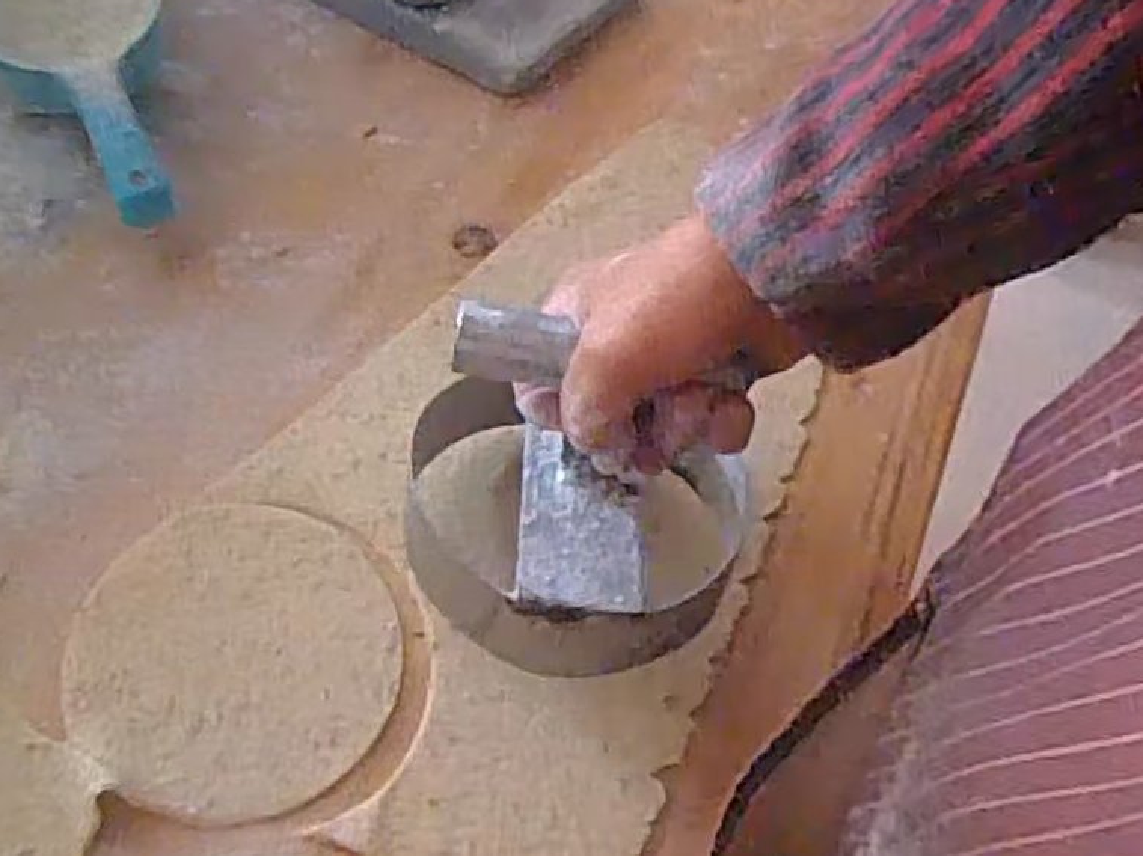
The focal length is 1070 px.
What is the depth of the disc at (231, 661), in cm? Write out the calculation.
Edges: (65, 661), (402, 661)
Actual span ≈ 14.0 cm
Span in the image = 402 - 65 = 337 px
Depth = focal length · actual span / span in the image = 1070 · 14.0 / 337 = 44.5 cm
